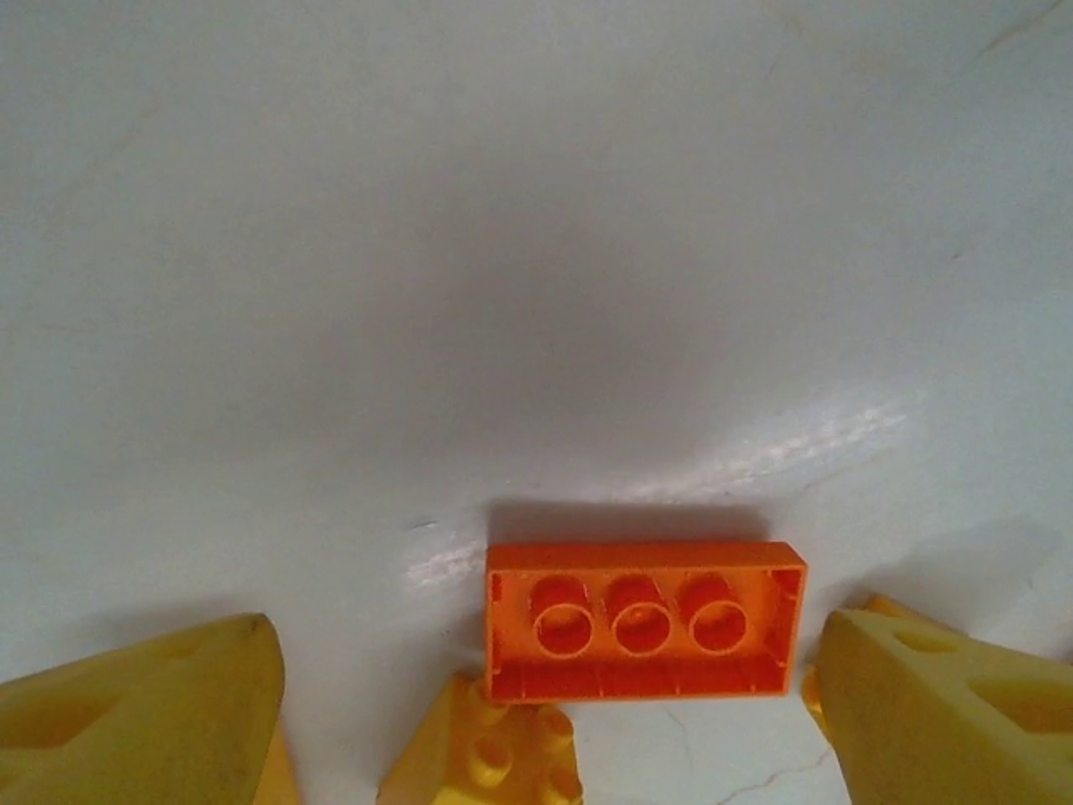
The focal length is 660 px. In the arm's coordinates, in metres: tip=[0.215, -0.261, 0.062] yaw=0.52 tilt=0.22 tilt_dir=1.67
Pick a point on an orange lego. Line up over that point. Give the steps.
Orange lego: pixel (621, 619)
Where the gripper would land: (527, 515)
Error right in the image ≈ 0.019 m
Error up in the image ≈ -0.020 m
Image right, in the arm's axes = (cos(yaw), sin(yaw)) = (cos(0.52), sin(0.52)) = (0.868, 0.497)
Image up, in the arm's axes = (-sin(yaw), cos(yaw)) = (-0.497, 0.868)
Move = error right × image right + error up × image up = 0.019 × (0.868, 0.497) + (-0.020) × (-0.497, 0.868) = (0.026, -0.008) m
New position = tip + move = (0.215, -0.261) + (0.026, -0.008) = (0.241, -0.269) m
Distance to move = √(0.026² + (-0.008)²) = 0.027 m
Lined up already (within 0.02 m)? 0.027 ≥ 0.02, so no
